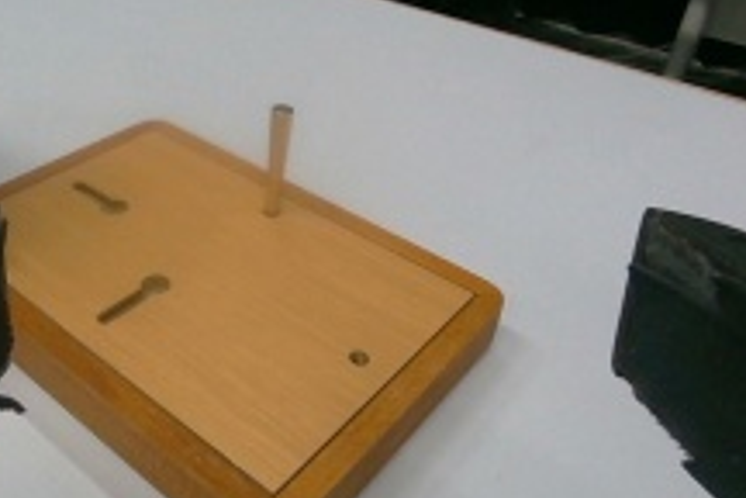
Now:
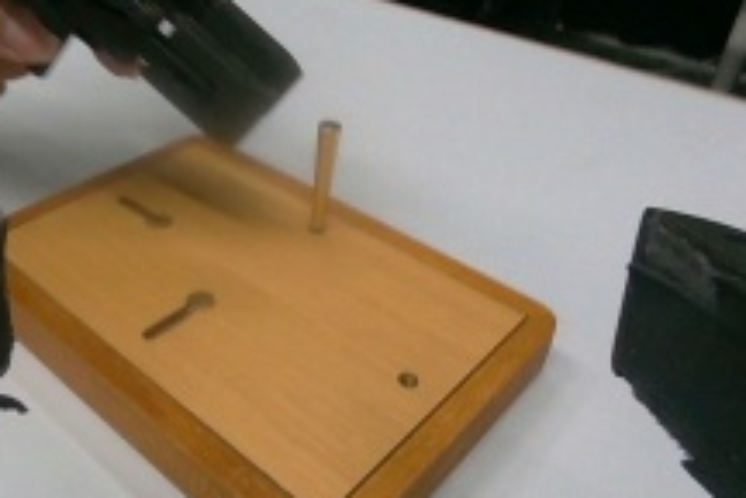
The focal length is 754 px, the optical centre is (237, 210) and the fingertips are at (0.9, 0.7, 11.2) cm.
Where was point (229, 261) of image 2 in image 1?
[184, 244]
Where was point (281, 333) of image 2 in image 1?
[235, 315]
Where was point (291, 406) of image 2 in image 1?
[244, 385]
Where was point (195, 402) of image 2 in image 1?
[149, 384]
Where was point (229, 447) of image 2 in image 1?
[183, 427]
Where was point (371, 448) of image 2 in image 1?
[323, 424]
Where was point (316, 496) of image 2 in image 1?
[267, 471]
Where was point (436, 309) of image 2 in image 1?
[388, 289]
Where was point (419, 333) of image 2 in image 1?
[370, 313]
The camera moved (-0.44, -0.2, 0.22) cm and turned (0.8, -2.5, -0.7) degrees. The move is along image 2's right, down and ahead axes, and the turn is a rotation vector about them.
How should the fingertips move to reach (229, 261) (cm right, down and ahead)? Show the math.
Same point in image 1: (184, 244)
Lens distortion: small
Corrected for the turn = (184, 244) rotated by (-0.8, 2.5, 0.7) degrees = (216, 254)
Shift in x = 216 - 229 = -13 px
Pixels from centre = 216 - 237 = -21 px
Depth = (focal length · move right - pixels from centre · move ahead) / shift = (754 · (-0.44) - (-21) · 0.22) / (-13) = (-331.76 - (-4.62)) / (-13) = -327.14 / (-13) = 25.2 cm
Right of the camera = (x - centre x) · depth / focal length = (229 - 237) · 25.2 / 754 = -0.3 cm
Down from the camera = (y - centre y) · depth / focal length = (261 - 210) · 25.2 / 754 = 1.7 cm
Offset = (right, down, depth) - fingertips = (-0.3, 1.7, 25.2) - (0.9, 0.7, 11.2) = (-1.2, 1.0, 14.0) cm
Is that point where the fingertips would close? no
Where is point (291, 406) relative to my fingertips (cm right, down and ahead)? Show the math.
Same point in image 1: (244, 385)
Lens distortion: small
Corrected for the turn = (244, 385) rotated by (-0.8, 2.5, 0.7) degrees = (275, 397)
Shift in x = 275 - 291 = -16 px
Pixels from centre = 275 - 237 = 38 px
Depth = (focal length · move right - pixels from centre · move ahead) / shift = (754 · (-0.44) - 38 · 0.22) / (-16) = (-331.76 - 8.36) / (-16) = -340.12 / (-16) = 21.3 cm
Right of the camera = (x - centre x) · depth / focal length = (291 - 237) · 21.3 / 754 = 1.5 cm
Down from the camera = (y - centre y) · depth / focal length = (406 - 210) · 21.3 / 754 = 5.5 cm
Offset = (right, down, depth) - fingertips = (1.5, 5.5, 21.3) - (0.9, 0.7, 11.2) = (0.6, 4.8, 10.1) cm
Is that point where the fingertips would close? no
